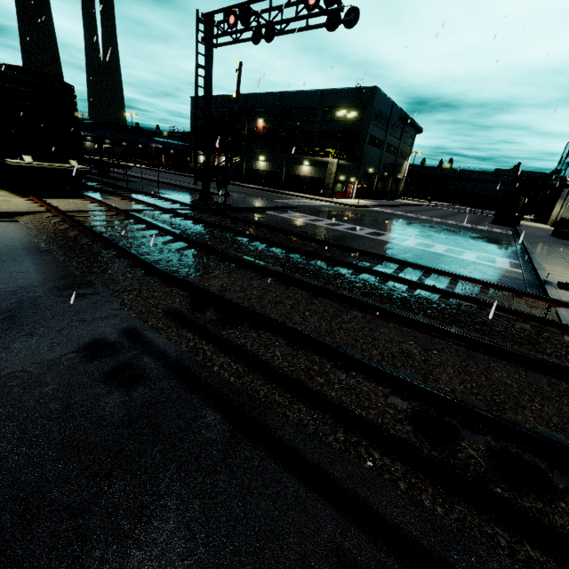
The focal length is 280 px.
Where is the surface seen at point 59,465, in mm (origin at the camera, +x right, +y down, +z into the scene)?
(-2019, 1621, 2549)

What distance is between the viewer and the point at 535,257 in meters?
14.4

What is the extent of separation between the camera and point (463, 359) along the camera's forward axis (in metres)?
4.69

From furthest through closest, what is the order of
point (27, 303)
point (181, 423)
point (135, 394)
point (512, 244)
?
point (512, 244)
point (27, 303)
point (135, 394)
point (181, 423)

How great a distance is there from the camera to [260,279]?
7.14 meters

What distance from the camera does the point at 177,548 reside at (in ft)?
6.91

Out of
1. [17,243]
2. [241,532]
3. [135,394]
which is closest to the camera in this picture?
[241,532]

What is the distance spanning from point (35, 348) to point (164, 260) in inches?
159

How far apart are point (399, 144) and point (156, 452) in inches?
2425

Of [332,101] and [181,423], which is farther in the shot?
[332,101]

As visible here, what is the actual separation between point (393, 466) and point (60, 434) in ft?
10.9

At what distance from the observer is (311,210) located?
24547 mm

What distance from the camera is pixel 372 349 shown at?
4.68 m

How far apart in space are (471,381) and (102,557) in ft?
15.0

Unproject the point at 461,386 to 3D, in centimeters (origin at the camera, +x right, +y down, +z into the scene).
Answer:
(251, 144, 403)

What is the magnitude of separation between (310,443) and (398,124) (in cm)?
5876

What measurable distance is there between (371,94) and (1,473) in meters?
48.5

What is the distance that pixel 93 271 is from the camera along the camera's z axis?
21.5 ft

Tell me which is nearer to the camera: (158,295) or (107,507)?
(107,507)

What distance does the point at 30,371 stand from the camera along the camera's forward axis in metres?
3.54

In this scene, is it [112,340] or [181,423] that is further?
[112,340]

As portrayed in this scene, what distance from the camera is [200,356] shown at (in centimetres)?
417

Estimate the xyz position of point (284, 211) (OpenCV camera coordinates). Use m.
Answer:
(-0.03, -5.54, 21.50)
